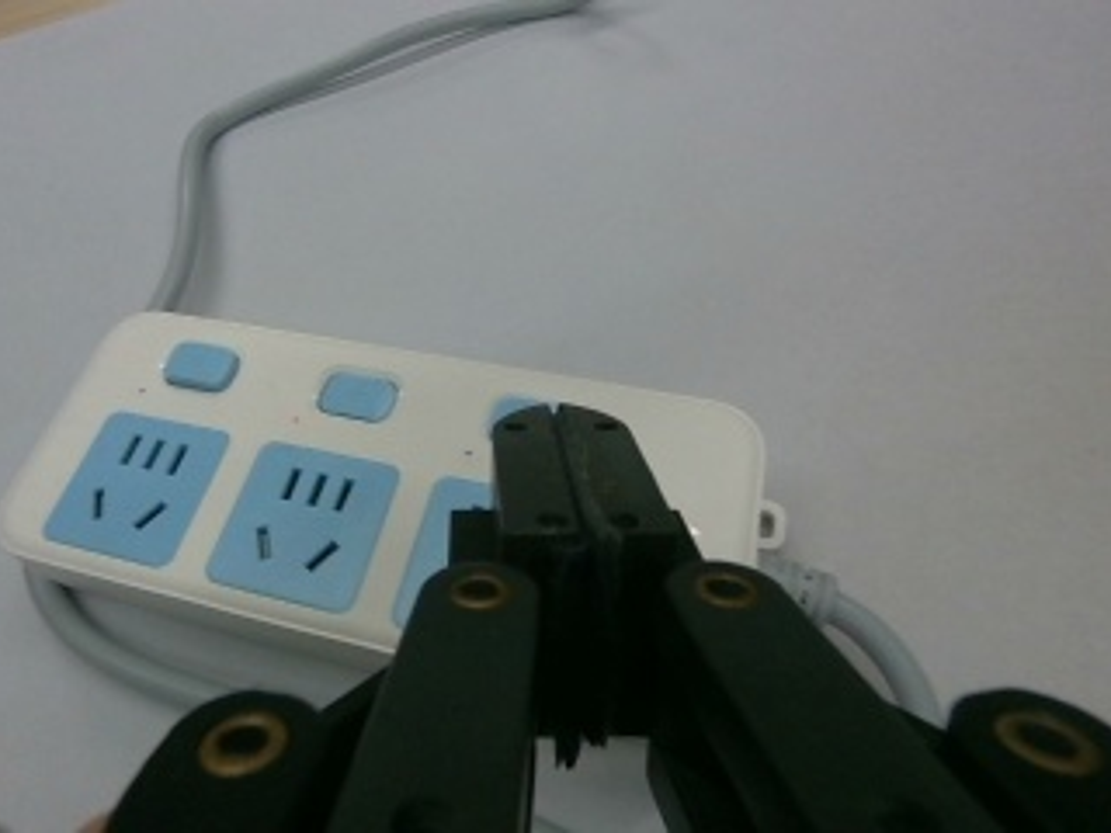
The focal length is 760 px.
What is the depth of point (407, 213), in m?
0.250
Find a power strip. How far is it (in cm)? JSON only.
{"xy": [262, 459], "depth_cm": 17.0}
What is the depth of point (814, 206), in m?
0.235
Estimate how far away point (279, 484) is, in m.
0.167
